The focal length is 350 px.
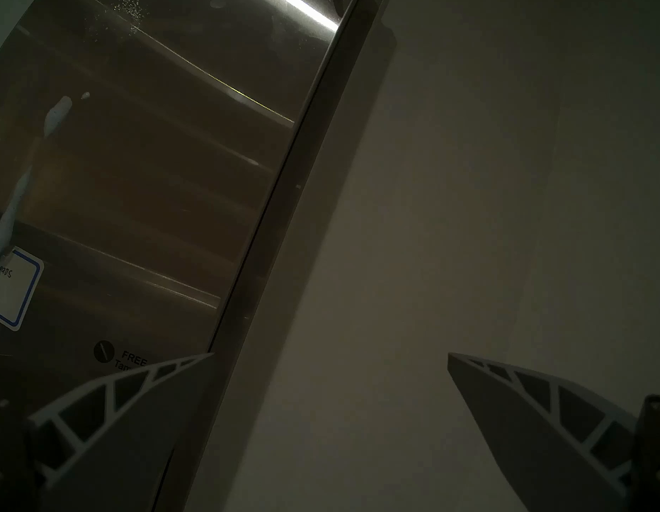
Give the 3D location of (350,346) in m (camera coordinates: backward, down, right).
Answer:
(-0.308, 0.082, 0.018)

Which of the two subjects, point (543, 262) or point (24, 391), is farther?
point (543, 262)

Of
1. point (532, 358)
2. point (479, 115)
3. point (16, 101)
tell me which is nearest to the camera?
point (16, 101)

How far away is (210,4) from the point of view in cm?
27.7

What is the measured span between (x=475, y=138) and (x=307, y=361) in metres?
0.284

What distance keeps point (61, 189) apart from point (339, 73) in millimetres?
274

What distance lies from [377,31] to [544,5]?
257 millimetres

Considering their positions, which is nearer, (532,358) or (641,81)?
(532,358)

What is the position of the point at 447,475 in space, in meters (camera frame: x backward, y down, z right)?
(-0.300, 0.207, 0.111)

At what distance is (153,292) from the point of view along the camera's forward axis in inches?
9.56

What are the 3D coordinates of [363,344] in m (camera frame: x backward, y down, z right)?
(-0.310, 0.080, 0.031)

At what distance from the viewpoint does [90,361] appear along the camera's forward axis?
23.0 centimetres

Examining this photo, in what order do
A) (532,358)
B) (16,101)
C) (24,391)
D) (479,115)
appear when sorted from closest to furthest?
(24,391) → (16,101) → (532,358) → (479,115)

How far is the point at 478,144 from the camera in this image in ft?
1.154

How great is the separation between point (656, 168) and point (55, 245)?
0.621m

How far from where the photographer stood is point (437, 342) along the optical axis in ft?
1.041

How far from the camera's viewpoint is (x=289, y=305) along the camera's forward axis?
307 millimetres

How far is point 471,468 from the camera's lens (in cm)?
30.2

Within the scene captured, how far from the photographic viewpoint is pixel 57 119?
248 millimetres

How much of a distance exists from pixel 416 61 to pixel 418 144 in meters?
0.098

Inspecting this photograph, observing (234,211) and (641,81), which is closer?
(234,211)

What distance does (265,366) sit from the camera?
297 millimetres

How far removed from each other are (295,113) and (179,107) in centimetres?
9.2
